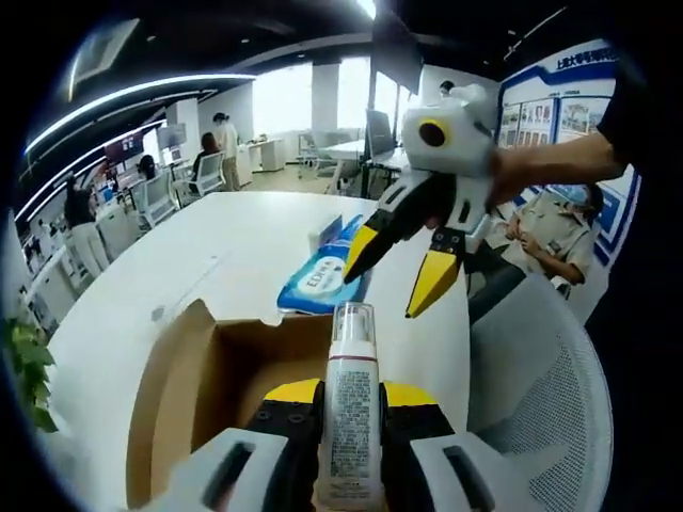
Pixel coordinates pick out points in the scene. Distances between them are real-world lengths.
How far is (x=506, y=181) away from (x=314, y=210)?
606 mm

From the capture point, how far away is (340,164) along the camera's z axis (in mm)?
2038

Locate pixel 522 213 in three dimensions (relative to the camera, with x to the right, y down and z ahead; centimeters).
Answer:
(94.8, -35.2, 94.8)

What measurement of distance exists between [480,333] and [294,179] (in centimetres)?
367.0

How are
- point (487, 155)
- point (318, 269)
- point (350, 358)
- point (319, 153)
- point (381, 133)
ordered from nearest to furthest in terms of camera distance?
1. point (350, 358)
2. point (487, 155)
3. point (318, 269)
4. point (381, 133)
5. point (319, 153)

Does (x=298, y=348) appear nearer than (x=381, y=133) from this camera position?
Yes

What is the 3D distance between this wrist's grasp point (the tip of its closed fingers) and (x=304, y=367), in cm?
19.5

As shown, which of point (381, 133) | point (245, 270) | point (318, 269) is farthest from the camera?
point (381, 133)

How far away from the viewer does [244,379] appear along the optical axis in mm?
271

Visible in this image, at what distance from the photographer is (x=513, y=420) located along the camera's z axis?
0.19 metres

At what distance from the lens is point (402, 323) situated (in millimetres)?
361

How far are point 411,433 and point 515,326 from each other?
0.30 metres

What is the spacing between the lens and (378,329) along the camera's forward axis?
0.35 meters

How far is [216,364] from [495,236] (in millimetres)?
1232

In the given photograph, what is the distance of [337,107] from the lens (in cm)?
335.3

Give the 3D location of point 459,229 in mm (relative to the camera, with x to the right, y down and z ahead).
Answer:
(78, -34, 147)

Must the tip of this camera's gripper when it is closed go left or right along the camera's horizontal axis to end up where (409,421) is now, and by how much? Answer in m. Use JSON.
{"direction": "right", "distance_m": 0.024}

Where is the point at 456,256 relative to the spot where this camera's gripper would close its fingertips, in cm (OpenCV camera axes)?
(7.2, -6.4, 1.4)

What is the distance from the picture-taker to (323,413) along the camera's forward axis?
91mm

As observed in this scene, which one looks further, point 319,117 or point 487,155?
point 319,117

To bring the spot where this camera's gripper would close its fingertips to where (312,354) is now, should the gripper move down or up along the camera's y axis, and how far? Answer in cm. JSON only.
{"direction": "down", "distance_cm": 5.5}

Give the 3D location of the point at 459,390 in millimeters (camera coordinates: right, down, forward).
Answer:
(154, 162, 265)

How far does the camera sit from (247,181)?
3384 mm

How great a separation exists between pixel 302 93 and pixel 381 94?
1.67 meters

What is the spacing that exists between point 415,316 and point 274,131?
4.95 m

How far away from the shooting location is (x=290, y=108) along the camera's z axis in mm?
3397

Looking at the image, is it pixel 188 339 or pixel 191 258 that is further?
pixel 191 258
